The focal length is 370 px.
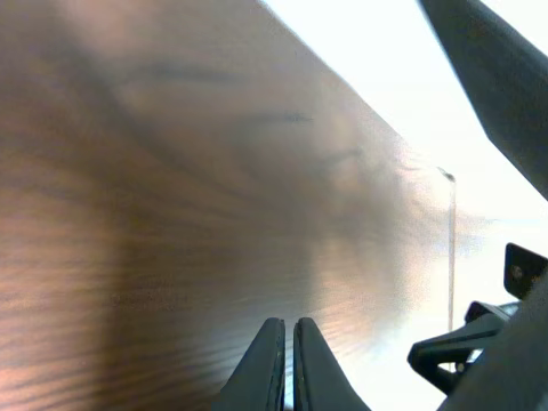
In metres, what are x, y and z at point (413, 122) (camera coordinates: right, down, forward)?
(0.202, -0.119, 0.525)

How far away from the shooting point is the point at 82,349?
0.521ft

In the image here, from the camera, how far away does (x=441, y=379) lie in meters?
0.241

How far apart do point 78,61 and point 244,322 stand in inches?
6.99

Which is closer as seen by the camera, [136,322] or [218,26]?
[136,322]

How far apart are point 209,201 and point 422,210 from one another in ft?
1.780

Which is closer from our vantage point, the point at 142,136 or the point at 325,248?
the point at 142,136

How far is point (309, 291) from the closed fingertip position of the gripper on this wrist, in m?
0.232

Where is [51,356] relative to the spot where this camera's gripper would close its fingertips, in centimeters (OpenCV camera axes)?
(-9.0, 2.6, 5.3)

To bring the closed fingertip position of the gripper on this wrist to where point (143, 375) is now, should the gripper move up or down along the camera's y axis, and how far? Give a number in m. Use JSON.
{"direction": "down", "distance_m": 0.049}

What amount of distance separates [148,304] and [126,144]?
3.10 inches

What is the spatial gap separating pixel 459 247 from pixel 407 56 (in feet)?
2.490

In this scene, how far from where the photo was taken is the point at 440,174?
798 millimetres

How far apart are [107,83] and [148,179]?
4.7 centimetres

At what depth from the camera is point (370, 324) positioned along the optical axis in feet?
1.460

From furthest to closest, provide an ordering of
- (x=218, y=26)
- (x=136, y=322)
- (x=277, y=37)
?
1. (x=277, y=37)
2. (x=218, y=26)
3. (x=136, y=322)

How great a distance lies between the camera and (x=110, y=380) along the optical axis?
0.169 metres

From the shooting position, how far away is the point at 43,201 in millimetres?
146

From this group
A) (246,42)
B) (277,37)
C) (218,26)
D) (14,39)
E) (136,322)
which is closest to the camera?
(14,39)

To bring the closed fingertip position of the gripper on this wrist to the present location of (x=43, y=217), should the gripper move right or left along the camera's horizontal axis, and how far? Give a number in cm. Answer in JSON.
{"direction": "left", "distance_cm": 9.2}

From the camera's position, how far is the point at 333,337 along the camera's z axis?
0.360m

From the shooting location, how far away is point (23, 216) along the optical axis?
0.461ft

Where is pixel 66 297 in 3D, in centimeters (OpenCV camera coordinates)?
(-8.5, 3.8, 15.4)

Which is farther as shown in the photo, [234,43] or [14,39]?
[234,43]

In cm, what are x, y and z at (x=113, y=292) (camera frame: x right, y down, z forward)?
(-7.3, 4.0, 17.1)

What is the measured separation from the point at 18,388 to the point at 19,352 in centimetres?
1.3

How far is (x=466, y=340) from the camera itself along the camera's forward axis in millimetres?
246
